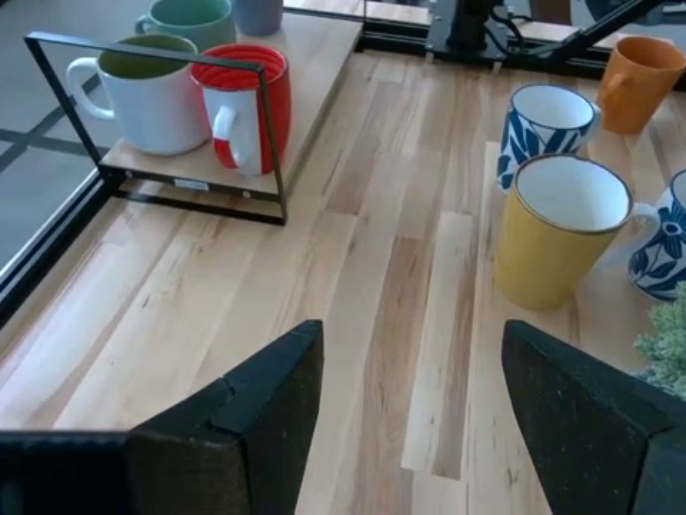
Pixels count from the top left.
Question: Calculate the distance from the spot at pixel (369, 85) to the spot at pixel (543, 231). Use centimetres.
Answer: 42.6 cm

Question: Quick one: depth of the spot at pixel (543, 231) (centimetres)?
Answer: 35.0 cm

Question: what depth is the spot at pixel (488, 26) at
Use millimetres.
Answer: 719 mm

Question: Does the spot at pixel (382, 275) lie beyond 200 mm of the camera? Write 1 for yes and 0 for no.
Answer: 1

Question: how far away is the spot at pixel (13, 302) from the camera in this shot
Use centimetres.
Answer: 43.6 cm

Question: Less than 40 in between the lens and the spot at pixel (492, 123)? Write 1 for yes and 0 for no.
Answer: 1

